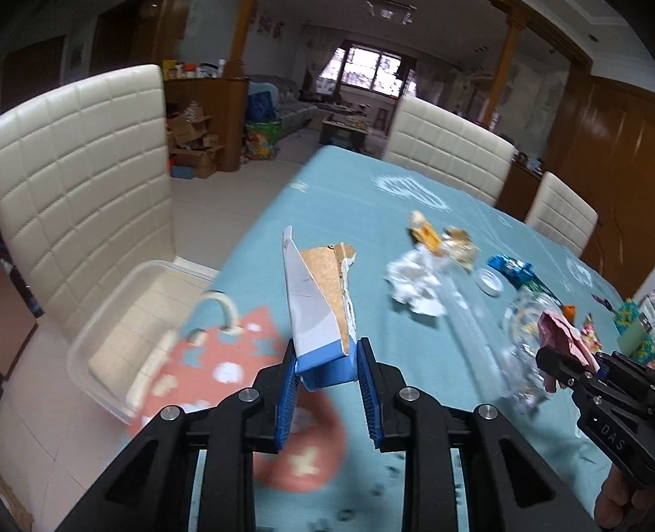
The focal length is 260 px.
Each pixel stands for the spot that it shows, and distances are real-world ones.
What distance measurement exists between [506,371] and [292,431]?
0.702 ft

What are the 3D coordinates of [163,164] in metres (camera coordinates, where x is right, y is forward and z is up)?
(-0.352, 0.454, 0.223)

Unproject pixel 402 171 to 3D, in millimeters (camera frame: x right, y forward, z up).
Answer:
(183, 595, 233)

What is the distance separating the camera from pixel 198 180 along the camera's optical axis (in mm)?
1925

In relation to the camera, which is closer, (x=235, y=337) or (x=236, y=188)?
(x=235, y=337)

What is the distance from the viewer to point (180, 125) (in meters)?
1.654

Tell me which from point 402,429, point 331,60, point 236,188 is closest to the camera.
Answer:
point 402,429

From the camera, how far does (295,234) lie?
11.54 inches

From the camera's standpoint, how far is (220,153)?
2019mm

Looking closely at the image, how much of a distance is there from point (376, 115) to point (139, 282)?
232.92 inches

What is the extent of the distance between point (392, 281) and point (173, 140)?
2277 millimetres

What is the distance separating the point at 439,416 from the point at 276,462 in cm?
11.1

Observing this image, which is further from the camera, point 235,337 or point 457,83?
point 457,83

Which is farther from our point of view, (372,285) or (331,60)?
(331,60)

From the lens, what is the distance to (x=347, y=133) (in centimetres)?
293.0

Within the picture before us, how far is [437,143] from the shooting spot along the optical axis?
2.178 ft

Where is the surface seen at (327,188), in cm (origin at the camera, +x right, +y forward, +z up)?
(-0.1, 40.6, 12.4)

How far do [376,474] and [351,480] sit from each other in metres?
0.017

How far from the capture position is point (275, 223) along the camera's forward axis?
30.2 centimetres

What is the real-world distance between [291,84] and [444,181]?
16.961 ft

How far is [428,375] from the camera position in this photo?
18.8 centimetres

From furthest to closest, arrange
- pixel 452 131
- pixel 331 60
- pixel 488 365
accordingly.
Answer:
pixel 331 60 → pixel 452 131 → pixel 488 365

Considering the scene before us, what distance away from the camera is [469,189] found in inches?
27.94
